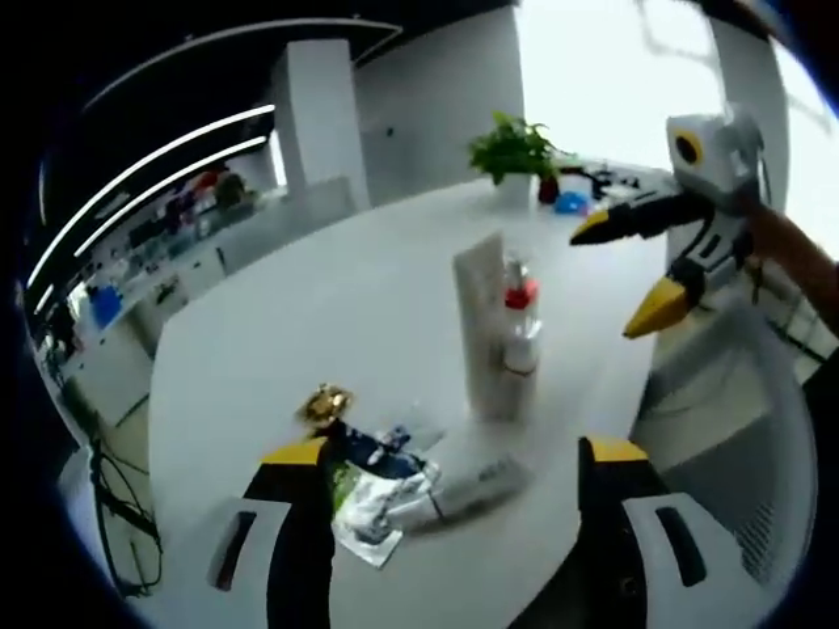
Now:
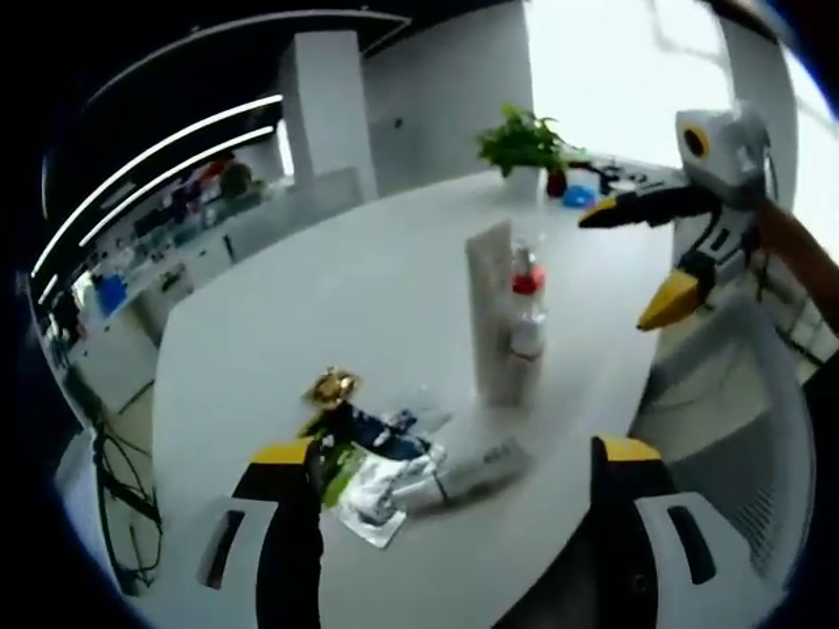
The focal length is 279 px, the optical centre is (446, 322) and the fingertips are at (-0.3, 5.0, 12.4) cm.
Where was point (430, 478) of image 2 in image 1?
[425, 497]
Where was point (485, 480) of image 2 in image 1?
[480, 497]
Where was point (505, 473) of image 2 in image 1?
[501, 490]
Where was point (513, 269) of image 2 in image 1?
[505, 283]
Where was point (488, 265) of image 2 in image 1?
[477, 281]
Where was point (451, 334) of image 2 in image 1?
[444, 348]
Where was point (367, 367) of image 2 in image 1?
[359, 383]
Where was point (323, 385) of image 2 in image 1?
[315, 403]
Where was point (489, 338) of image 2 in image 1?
[481, 354]
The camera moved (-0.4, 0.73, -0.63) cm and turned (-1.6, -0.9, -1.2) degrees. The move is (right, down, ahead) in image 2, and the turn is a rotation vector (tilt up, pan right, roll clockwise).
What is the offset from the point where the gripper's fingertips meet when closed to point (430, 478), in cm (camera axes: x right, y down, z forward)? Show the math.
In image 1: (425, 497)
Lens distortion: too large to triangulate
Depth by eye: about 20.4 cm
Right of the camera: about -1.3 cm
Down from the camera: about 12.9 cm
Offset = (right, down, depth) - fingertips = (-1.3, 12.9, 20.4) - (-0.3, 5.0, 12.4) = (-1.0, 7.9, 8.0) cm
Is that point where the fingertips would close? no
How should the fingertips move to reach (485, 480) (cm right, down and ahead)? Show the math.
In image 1: (480, 497)
Lens distortion: too large to triangulate
Depth by eye: about 20.3 cm
Right of the camera: about 3.2 cm
Down from the camera: about 13.1 cm
Offset = (right, down, depth) - fingertips = (3.2, 13.1, 20.3) - (-0.3, 5.0, 12.4) = (3.5, 8.1, 7.9) cm
Is that point where the fingertips would close? no
